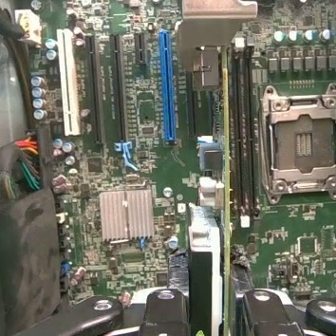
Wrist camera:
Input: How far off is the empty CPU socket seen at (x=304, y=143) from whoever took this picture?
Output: 318 mm
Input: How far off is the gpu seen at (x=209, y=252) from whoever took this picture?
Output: 128 mm
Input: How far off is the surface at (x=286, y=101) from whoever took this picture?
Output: 312 mm
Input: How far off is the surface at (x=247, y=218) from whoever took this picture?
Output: 313 mm
